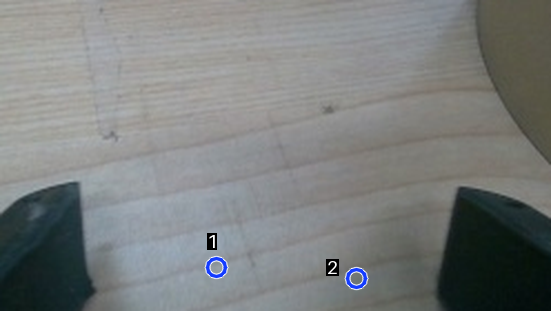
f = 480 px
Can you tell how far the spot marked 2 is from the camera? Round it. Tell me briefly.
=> Approximately 11 cm.
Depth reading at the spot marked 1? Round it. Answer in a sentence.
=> I'd say 10 cm.
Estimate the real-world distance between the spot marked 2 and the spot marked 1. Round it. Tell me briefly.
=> About 3 cm apart.
